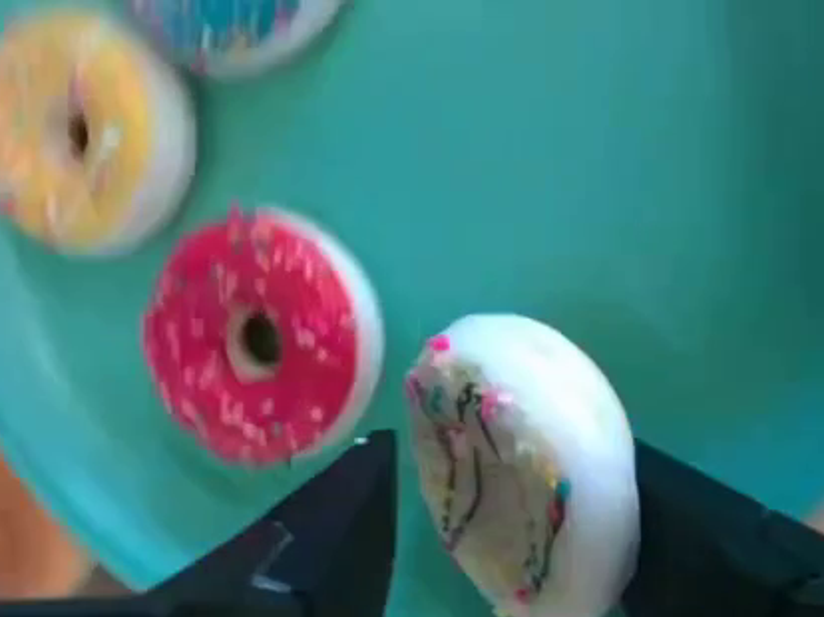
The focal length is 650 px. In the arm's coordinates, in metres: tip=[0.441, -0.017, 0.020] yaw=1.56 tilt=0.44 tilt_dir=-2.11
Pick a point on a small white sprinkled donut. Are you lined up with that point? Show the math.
Small white sprinkled donut: pixel (524, 468)
Going straight down, the gripper lands at: (509, 469)
Gap right in the picture ≈ 0.009 m
Gap up in the picture ≈ 0.008 m
Picture right, in the arm's axes = (cos(yaw), sin(yaw)) = (cos(1.56), sin(1.56)) = (0.011, 1.000)
Picture up, in the arm's axes = (-sin(yaw), cos(yaw)) = (-1.000, 0.011)
Move = gap right · picture right + gap up · picture up = 0.009 · (0.011, 1.000) + 0.008 · (-1.000, 0.011) = (-0.008, 0.009) m
New position = tip + move = (0.441, -0.017) + (-0.008, 0.009) = (0.433, -0.008) m
Length of the move = √((-0.008)² + 0.009²) = 0.012 m
Lined up (within 0.02 m)? 0.012 < 0.02, so yes
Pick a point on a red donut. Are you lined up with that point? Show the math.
Red donut: pixel (255, 341)
Going straight down, the gripper lands at: (509, 469)
Gap right in the picture ≈ -0.052 m
Gap up in the picture ≈ 0.019 m
Picture right, in the arm's axes = (cos(yaw), sin(yaw)) = (cos(1.56), sin(1.56)) = (0.011, 1.000)
Picture up, in the arm's axes = (-sin(yaw), cos(yaw)) = (-1.000, 0.011)
Move = gap right · picture right + gap up · picture up = -0.052 · (0.011, 1.000) + 0.019 · (-1.000, 0.011) = (-0.020, -0.052) m
New position = tip + move = (0.441, -0.017) + (-0.020, -0.052) = (0.421, -0.069) m
Length of the move = √((-0.020)² + (-0.052)²) = 0.056 m
Lined up (within 0.02 m)? 0.056 ≥ 0.02, so no
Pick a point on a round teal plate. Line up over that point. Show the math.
Round teal plate: pixel (749, 237)
Going straight down, the gripper lands at: (509, 469)
Gap right in the picture ≈ 0.036 m
Gap up in the picture ≈ 0.038 m
Picture right, in the arm's axes = (cos(yaw), sin(yaw)) = (cos(1.56), sin(1.56)) = (0.011, 1.000)
Picture up, in the arm's axes = (-sin(yaw), cos(yaw)) = (-1.000, 0.011)
Move = gap right · picture right + gap up · picture up = 0.036 · (0.011, 1.000) + 0.038 · (-1.000, 0.011) = (-0.038, 0.036) m
New position = tip + move = (0.441, -0.017) + (-0.038, 0.036) = (0.403, 0.019) m
Length of the move = √((-0.038)² + 0.036²) = 0.052 m
Lined up before moving (within 0.02 m)? 0.052 ≥ 0.02, so no
